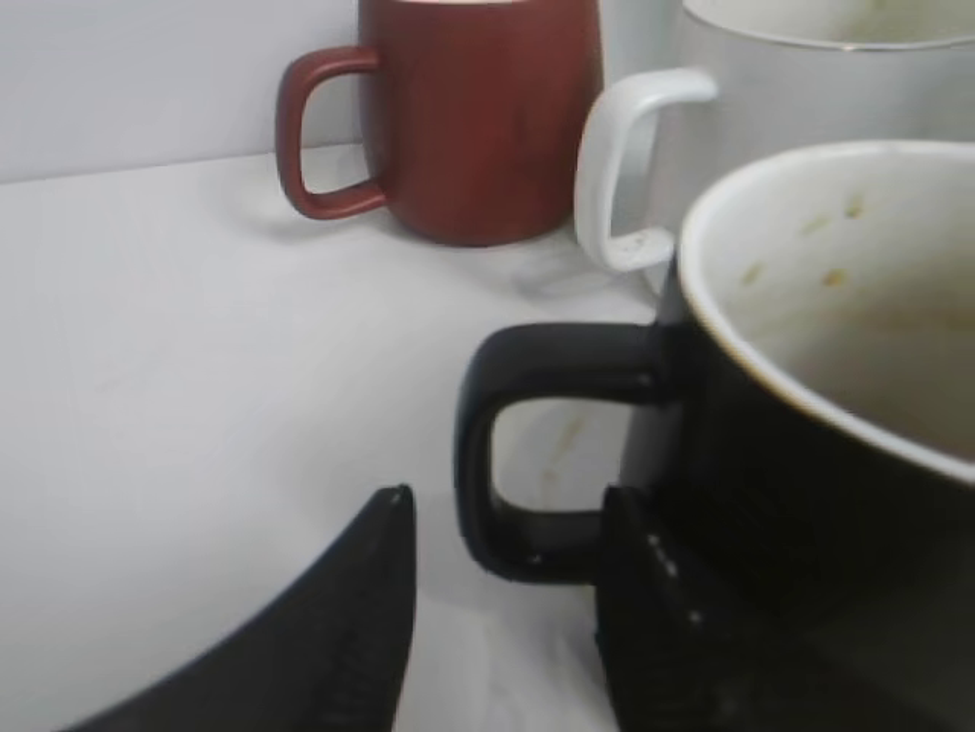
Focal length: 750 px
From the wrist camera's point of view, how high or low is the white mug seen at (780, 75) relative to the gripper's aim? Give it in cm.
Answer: 6.7 centimetres up
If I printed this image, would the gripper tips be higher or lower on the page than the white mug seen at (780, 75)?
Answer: lower
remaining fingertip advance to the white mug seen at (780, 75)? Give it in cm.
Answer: 8.9 centimetres
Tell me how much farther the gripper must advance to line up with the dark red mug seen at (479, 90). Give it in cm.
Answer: 14.5 centimetres
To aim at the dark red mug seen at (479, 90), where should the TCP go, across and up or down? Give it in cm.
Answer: 0.6 centimetres left, 6.1 centimetres up
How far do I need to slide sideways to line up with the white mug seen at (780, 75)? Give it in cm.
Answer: 6.7 centimetres right
